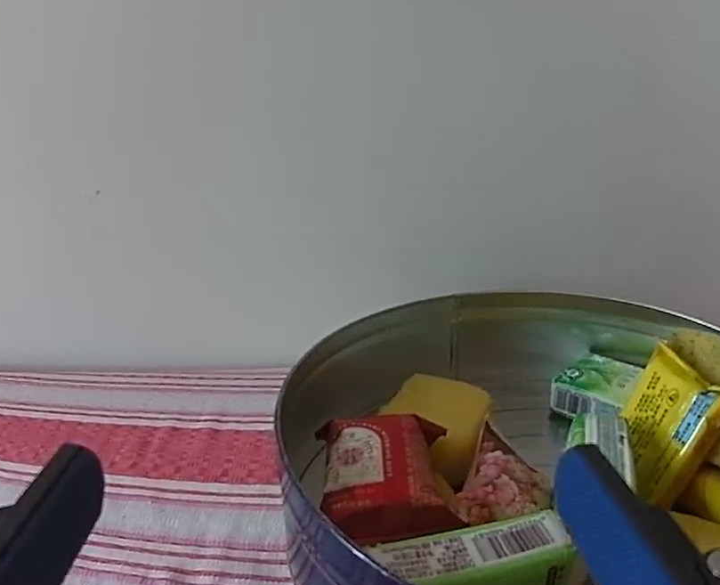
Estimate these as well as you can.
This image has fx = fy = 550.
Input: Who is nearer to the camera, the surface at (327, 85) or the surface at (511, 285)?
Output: surface at (327, 85)
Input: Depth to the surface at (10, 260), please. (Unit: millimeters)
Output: 385
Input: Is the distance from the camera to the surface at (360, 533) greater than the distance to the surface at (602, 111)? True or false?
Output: false
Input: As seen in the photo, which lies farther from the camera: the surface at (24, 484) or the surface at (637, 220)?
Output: surface at (637, 220)
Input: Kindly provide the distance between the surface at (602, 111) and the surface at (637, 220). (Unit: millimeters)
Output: 97
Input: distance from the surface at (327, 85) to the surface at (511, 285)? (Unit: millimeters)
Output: 209
